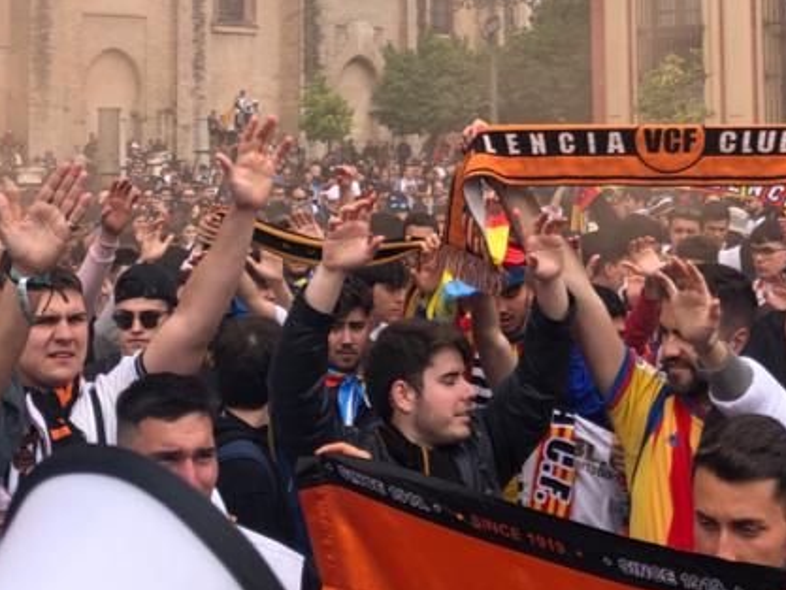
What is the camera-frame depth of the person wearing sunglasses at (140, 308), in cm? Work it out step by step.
Edge pixels: (137, 263), (137, 352)
Actual size parallel to the image plane ≈ 33.2 cm
Size in the image = 352 - 263 = 89 px
Focal length ≈ 1480 px
Depth = focal length * actual size / size in the image = 1480 * 33.2 / 89 = 552.1 cm
